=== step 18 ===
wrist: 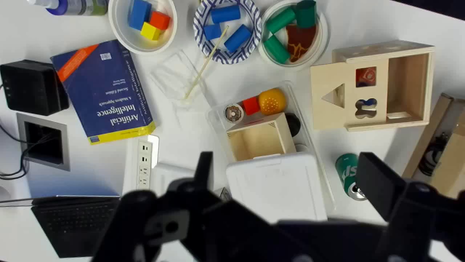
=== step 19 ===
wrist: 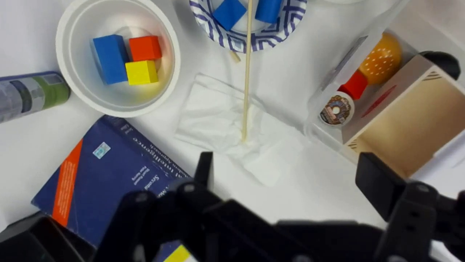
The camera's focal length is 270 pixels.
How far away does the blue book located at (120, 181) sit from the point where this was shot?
394 millimeters
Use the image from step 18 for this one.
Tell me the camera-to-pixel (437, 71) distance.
580 millimeters
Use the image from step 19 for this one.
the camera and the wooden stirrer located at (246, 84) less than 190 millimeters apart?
no
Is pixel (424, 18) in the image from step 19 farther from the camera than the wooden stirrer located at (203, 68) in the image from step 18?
no
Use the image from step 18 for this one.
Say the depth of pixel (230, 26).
601 millimeters
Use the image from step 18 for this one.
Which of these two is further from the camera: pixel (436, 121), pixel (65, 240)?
pixel (65, 240)
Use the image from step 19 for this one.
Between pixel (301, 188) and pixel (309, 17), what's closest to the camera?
pixel (309, 17)
